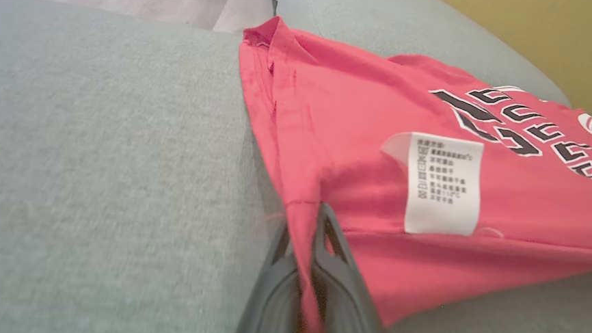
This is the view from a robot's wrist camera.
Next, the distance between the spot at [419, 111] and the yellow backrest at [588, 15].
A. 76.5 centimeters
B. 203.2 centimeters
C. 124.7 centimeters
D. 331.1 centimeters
A
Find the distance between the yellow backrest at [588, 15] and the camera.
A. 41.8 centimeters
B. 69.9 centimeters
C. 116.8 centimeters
B
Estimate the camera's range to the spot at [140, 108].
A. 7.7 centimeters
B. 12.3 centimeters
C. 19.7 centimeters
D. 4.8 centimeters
C
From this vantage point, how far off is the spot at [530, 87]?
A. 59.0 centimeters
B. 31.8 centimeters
A
